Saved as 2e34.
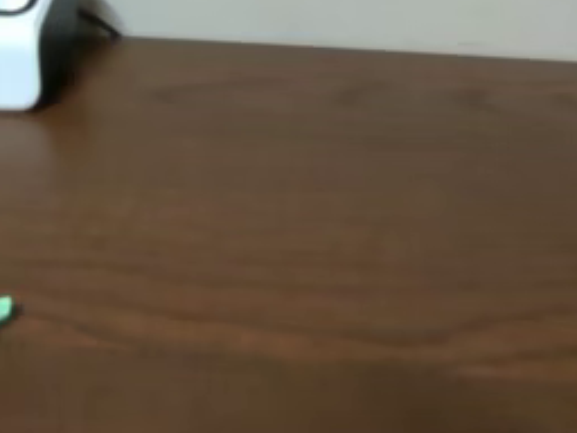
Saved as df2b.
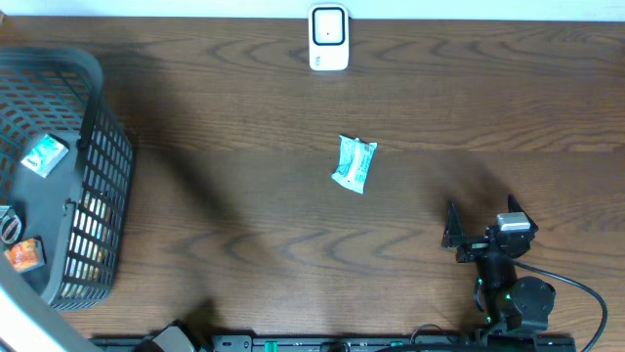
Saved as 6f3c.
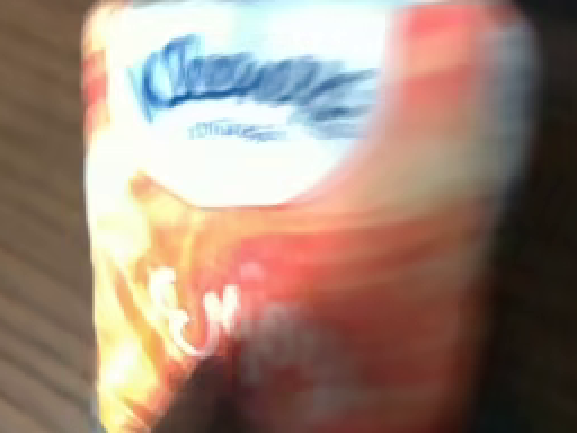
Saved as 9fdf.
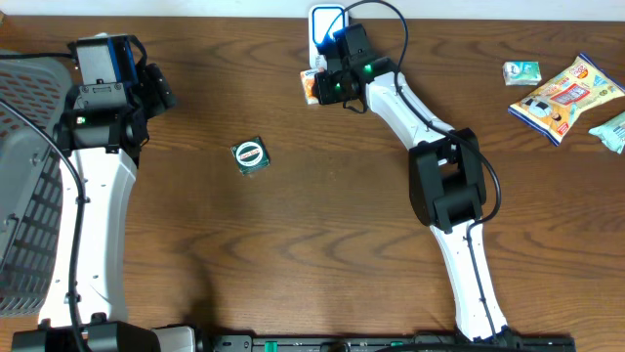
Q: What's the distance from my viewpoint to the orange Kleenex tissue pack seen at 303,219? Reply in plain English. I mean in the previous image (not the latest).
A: It's 0.077 m away.
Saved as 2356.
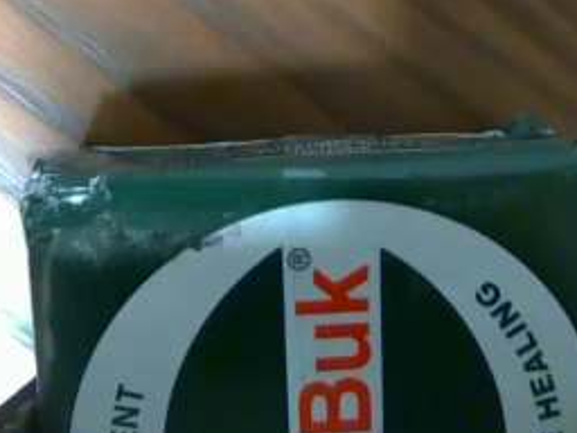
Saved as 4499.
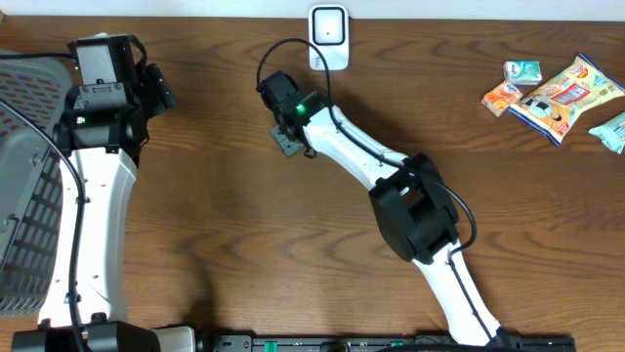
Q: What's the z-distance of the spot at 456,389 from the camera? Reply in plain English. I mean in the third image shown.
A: About 0.079 m.
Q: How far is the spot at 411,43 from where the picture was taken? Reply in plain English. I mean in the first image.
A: Looks like 0.586 m.
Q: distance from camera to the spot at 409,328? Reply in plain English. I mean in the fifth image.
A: Roughly 0.074 m.
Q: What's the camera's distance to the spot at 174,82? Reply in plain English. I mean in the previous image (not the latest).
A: About 0.094 m from the camera.
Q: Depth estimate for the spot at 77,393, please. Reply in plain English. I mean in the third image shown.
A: Roughly 0.128 m.
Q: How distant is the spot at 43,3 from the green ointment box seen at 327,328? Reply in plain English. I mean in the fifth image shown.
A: They're about 0.054 m apart.
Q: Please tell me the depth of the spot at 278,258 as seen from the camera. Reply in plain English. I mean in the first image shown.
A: Maybe 0.378 m.
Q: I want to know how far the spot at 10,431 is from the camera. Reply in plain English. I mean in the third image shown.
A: Estimated at 0.133 m.
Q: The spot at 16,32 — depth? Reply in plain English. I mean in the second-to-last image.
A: About 0.090 m.
